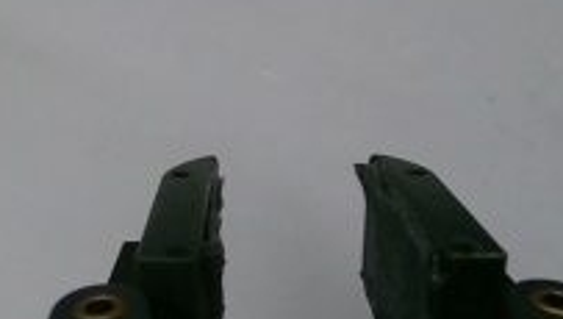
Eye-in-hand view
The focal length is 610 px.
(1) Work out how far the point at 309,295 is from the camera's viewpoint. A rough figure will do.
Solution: Depth: 17 cm.
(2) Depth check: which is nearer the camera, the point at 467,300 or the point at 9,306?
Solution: The point at 467,300 is nearer.
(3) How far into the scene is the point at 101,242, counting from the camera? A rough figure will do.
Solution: Looks like 18 cm.
